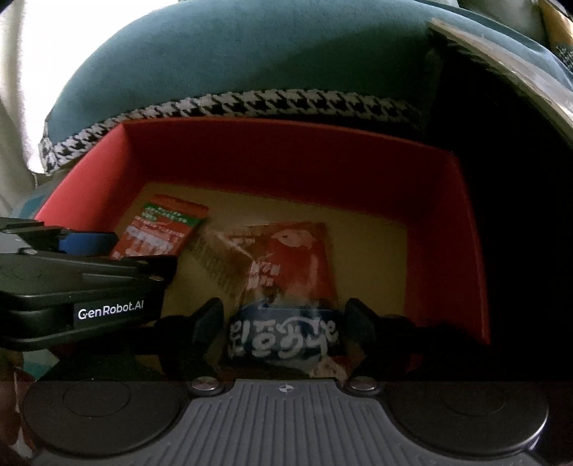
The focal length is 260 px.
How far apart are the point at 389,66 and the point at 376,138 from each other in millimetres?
86

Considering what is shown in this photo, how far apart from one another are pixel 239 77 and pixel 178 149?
3.12 inches

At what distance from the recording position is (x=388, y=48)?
6.52 inches

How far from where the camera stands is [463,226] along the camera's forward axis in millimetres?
122

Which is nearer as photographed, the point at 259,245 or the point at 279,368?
the point at 279,368

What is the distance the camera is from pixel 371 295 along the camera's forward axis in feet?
0.559

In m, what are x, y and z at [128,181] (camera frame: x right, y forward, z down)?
(-0.156, 0.224, -0.057)

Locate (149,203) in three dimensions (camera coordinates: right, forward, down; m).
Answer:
(-0.120, 0.209, -0.032)

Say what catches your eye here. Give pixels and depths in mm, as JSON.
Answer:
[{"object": "blue-and-red snack bag", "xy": [287, 279], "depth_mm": 154}]

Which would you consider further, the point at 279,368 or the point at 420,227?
the point at 420,227

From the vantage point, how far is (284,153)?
0.187 metres

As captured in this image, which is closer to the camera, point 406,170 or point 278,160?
point 406,170

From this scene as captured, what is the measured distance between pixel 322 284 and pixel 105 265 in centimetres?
12.1

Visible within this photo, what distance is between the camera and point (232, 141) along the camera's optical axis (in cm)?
19.0

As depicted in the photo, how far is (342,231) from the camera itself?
0.653ft

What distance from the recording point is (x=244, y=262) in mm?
160

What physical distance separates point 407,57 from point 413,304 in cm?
19.7

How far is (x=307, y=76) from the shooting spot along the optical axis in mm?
185
